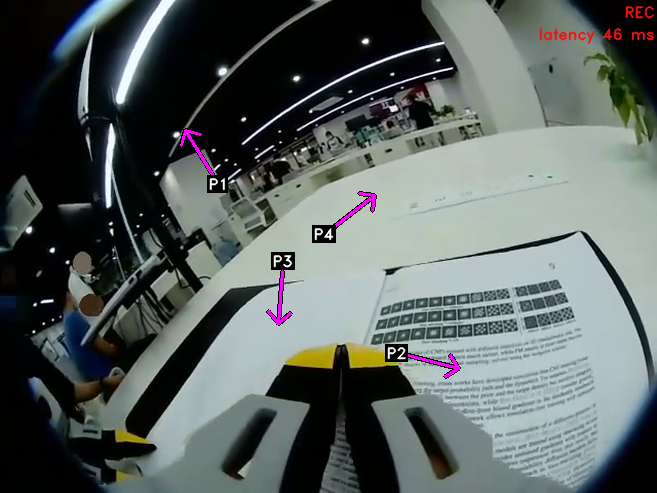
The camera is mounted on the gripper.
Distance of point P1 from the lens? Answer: 269.9 cm
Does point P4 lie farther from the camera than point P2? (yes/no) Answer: Yes
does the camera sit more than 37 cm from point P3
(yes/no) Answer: No
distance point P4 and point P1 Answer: 409.2 cm
